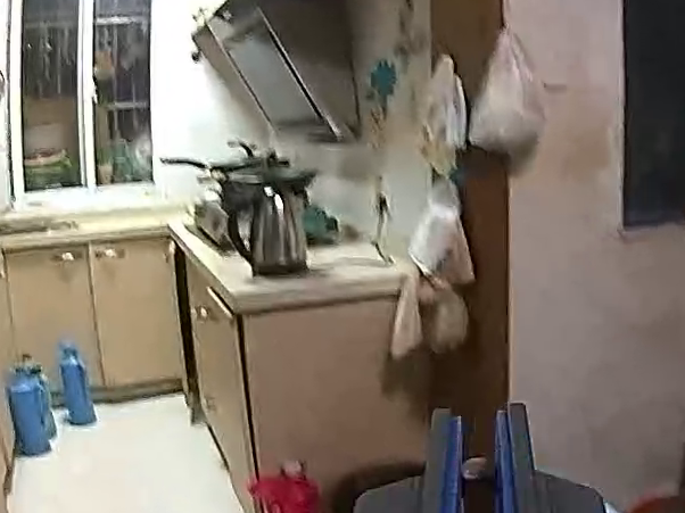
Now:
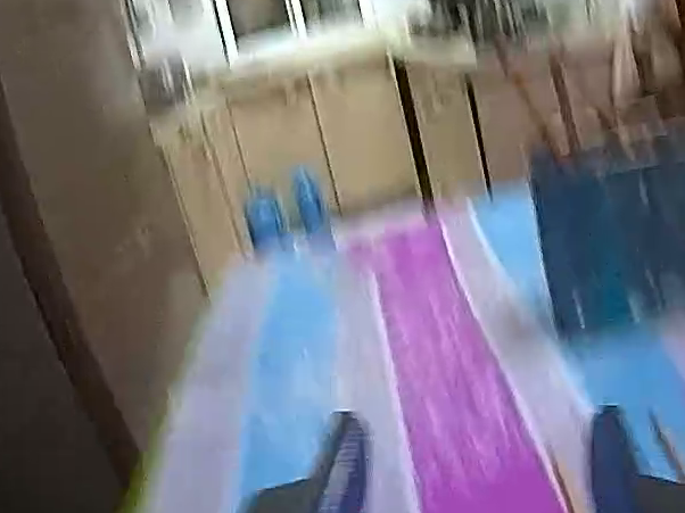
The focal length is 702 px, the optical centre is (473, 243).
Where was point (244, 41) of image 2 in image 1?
[33, 182]
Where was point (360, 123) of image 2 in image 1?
[133, 306]
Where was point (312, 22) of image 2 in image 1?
[103, 176]
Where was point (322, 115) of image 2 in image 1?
[97, 289]
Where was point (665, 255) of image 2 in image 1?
out of view
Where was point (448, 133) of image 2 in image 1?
[216, 352]
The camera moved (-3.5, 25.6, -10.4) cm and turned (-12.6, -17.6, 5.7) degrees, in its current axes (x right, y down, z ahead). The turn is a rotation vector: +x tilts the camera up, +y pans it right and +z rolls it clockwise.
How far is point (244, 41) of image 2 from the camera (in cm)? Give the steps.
Match in image 1: (33, 182)
Lens distortion: too large to triangulate
Depth by eye ≈ 347.2 cm
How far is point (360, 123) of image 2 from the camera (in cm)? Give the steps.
Match in image 1: (133, 306)
Lens distortion: too large to triangulate
Depth by eye ≈ 319.8 cm
